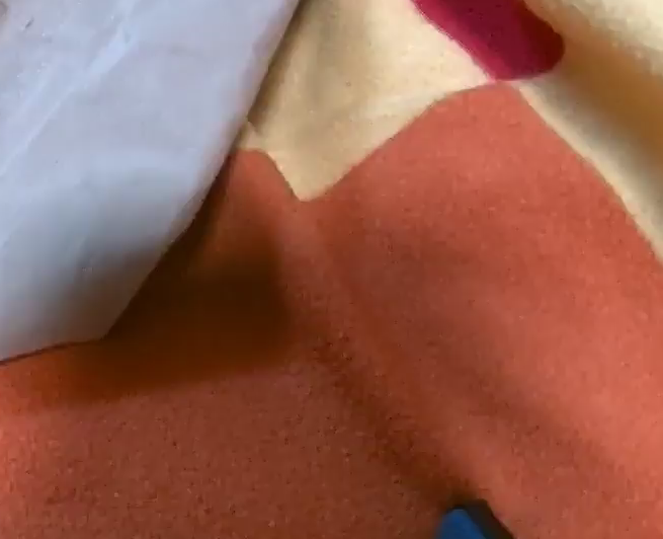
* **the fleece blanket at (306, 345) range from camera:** 12.7 cm
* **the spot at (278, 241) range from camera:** 13.5 cm
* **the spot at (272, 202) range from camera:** 14.0 cm
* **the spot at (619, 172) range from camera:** 11.5 cm
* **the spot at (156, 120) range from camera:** 13.8 cm
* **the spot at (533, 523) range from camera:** 10.2 cm
